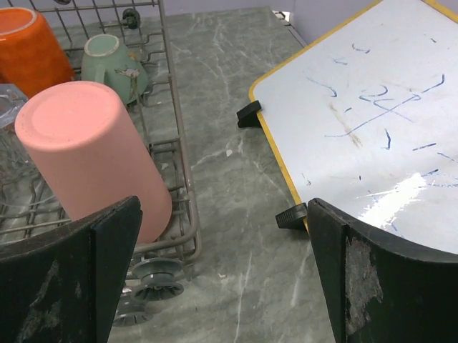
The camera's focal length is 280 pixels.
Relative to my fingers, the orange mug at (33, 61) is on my left.
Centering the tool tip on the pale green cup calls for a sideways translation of 14.8cm left.
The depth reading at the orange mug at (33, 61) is 33.6cm.
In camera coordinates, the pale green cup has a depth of 34.3cm.
